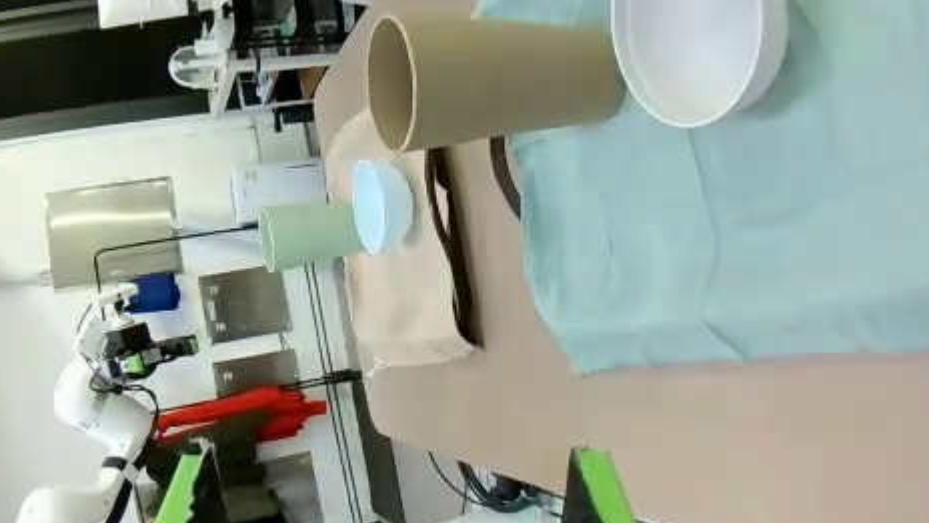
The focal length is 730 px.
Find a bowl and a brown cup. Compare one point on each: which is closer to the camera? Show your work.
Bowl: pixel (697, 1), depth ≈ 37.2 cm
Brown cup: pixel (451, 81), depth ≈ 41.0 cm
Depths: 37.2 < 41.0
Answer: bowl
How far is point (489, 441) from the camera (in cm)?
78.4
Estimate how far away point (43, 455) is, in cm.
382.9
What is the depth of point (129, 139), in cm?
403.0
